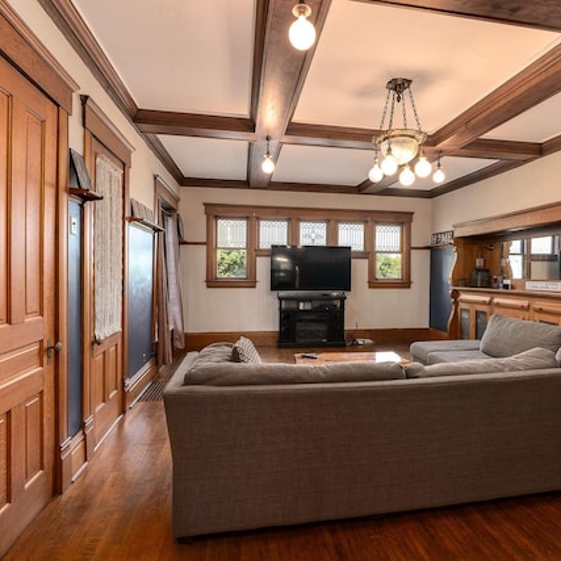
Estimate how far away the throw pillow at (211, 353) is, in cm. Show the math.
Endpoints: (193, 358), (232, 354)
True size ~ 22.3 cm
Size in pixels = sqrt((232 - 193)**2 + (358 - 354)**2) = 39 px
Focal length ~ 390 px
Depth = focal length * true size / size in pixels = 390 * 22.3 / 39 = 223.0 cm
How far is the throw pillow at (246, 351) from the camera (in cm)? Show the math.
Endpoints: (232, 354), (259, 354)
True size ~ 16.5 cm
Size in pixels = 259 - 232 = 27 px
Depth = focal length * true size / size in pixels = 390 * 16.5 / 27 = 238.3 cm
